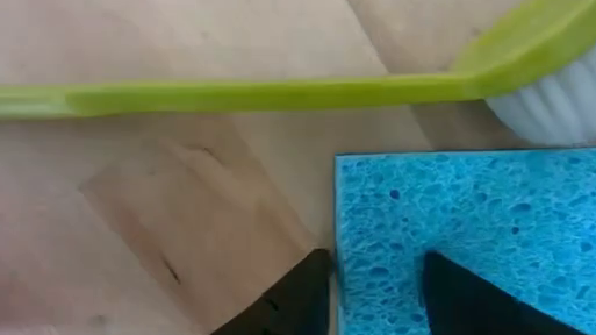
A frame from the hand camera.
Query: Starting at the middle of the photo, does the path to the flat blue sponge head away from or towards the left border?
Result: Away from.
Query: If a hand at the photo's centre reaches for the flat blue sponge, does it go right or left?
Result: Right.
